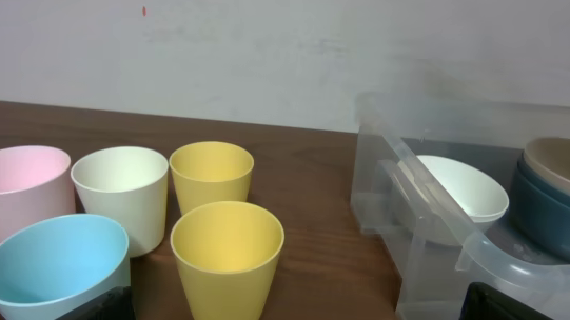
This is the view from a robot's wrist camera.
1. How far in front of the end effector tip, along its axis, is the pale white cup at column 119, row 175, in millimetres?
223
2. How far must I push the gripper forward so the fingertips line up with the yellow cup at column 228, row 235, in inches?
6.1
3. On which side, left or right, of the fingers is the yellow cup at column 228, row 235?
left
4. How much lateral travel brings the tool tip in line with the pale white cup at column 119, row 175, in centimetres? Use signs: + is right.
-16.4
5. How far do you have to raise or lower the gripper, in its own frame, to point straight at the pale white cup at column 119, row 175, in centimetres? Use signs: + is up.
-6.5
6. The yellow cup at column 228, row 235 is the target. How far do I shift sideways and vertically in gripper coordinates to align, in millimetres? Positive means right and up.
(-51, -86)
